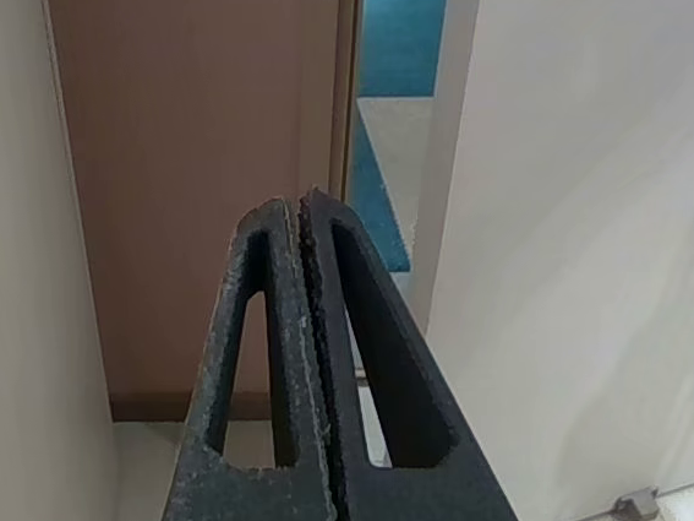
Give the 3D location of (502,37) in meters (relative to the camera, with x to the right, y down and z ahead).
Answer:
(0.105, -0.156, 0.575)

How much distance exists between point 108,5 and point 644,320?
1.954ft

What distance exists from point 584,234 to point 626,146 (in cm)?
8.1

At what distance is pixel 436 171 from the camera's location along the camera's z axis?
2.137 feet

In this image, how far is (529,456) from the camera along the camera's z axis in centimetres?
85.8

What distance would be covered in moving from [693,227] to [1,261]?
586 mm

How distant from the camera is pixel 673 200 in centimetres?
72.2

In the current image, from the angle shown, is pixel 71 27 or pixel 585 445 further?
pixel 585 445

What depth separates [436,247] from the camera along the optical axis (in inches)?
26.40

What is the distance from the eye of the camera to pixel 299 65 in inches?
32.98

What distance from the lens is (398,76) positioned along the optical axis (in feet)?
6.021

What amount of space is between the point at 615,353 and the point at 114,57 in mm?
572

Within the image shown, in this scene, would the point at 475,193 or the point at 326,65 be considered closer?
the point at 475,193

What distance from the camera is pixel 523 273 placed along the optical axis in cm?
70.6

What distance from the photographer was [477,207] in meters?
0.650

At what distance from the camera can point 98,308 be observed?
0.962 m

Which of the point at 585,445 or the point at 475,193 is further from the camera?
the point at 585,445

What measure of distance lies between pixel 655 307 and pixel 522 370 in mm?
140

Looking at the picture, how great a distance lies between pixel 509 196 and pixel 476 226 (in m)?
0.034

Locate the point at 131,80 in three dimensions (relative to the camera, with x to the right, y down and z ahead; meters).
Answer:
(-0.223, -0.187, 0.795)

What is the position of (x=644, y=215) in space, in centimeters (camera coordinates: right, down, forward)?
(24.8, -4.0, 71.8)
